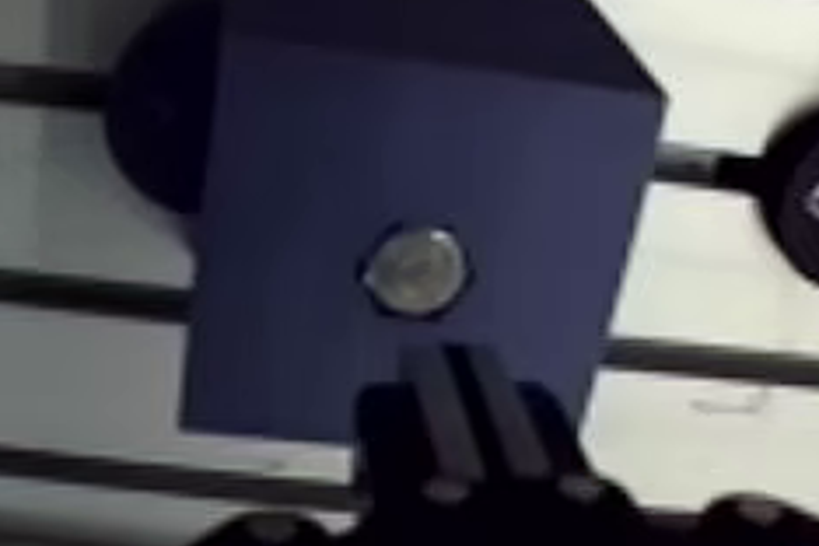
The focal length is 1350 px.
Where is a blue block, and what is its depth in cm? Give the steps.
Position in the image: (439, 103)
Opposite edges: (203, 185), (636, 222)
Apparent size = √((636 − 203)² + (222 − 185)²) = 435 px
Physical size ≈ 7.4 cm
Depth = focal length × physical size ÷ apparent size = 1350 × 7.4 ÷ 435 = 23.0 cm
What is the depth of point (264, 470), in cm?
33.3
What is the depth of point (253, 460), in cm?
33.1
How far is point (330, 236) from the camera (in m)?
0.224
